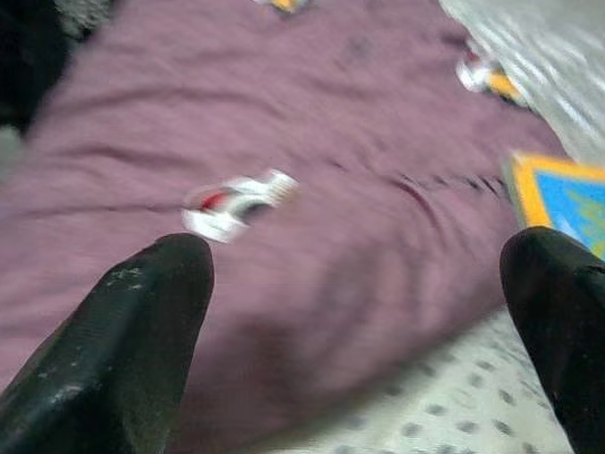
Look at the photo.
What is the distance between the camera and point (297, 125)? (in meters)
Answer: 0.368
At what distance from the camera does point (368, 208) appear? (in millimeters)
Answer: 221
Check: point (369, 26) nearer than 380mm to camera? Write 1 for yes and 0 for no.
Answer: 0
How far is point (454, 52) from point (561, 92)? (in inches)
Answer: 5.3
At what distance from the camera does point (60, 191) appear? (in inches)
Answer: 12.1
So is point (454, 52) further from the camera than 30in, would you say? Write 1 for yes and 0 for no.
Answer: 0
